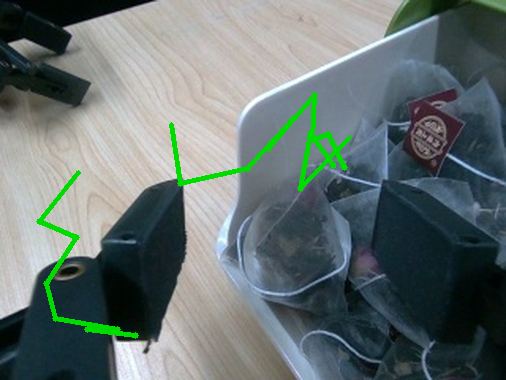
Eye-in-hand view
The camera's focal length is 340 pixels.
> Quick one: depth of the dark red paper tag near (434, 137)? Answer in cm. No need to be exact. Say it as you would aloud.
Twelve centimetres
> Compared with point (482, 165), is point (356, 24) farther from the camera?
Yes
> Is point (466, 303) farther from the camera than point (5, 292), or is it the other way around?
Point (5, 292)
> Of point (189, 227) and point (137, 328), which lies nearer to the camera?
Point (137, 328)
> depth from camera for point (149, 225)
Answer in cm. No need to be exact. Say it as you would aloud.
Eight centimetres
